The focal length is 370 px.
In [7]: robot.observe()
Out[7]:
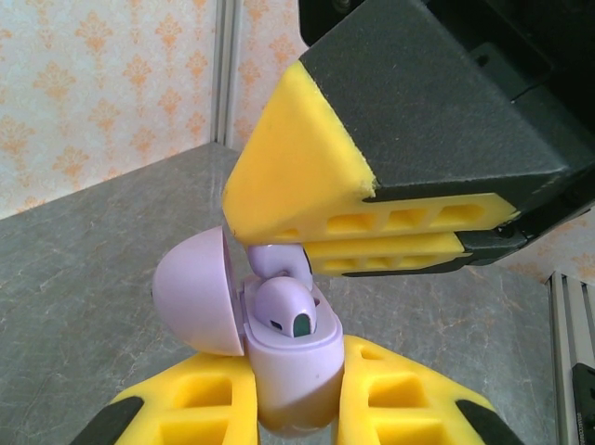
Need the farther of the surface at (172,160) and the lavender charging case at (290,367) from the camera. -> Probably the surface at (172,160).
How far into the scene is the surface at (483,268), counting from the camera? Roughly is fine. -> The depth is 60 cm.
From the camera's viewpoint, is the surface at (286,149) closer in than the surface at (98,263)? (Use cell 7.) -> yes
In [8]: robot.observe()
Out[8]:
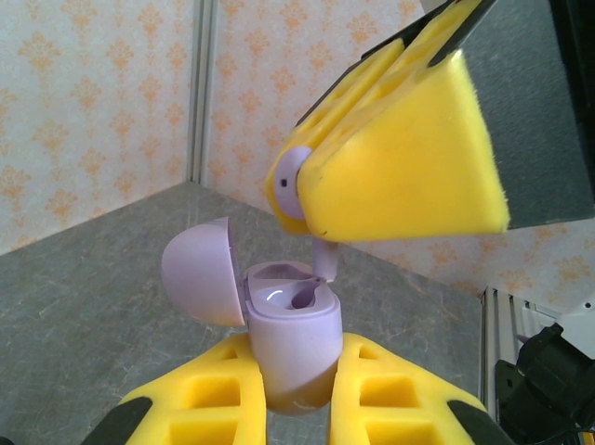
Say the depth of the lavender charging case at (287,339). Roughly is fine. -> Maybe 7 cm.
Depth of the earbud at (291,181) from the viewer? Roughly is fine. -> Approximately 8 cm.
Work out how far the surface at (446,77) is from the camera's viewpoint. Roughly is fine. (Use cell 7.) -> Around 7 cm.
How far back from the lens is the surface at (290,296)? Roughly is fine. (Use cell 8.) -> About 8 cm.
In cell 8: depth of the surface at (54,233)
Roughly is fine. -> About 66 cm from the camera.
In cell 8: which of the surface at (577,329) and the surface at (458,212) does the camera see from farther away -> The surface at (577,329) is the farther one.
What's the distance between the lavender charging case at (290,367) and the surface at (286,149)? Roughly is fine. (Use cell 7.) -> That's roughly 4 cm.
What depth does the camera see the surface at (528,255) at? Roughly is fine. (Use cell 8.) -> I'd estimate 68 cm.
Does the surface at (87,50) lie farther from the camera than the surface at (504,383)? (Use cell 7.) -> yes
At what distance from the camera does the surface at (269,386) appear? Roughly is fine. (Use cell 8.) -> Approximately 7 cm.
